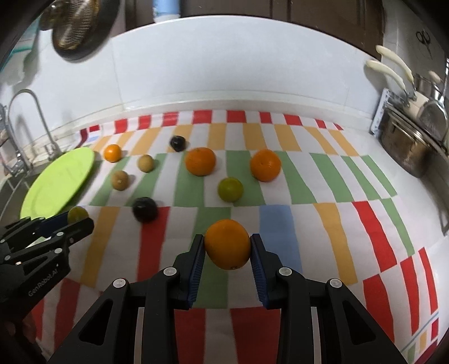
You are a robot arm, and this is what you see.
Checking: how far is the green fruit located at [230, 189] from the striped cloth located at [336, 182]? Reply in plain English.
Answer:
Roughly 0.170 meters in a straight line.
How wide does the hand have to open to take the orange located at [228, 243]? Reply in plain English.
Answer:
Probably around 0.029 meters.
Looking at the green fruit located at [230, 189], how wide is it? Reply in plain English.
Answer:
0.030 meters, roughly.
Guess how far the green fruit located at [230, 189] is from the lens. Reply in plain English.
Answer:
I'd say 0.190 meters.
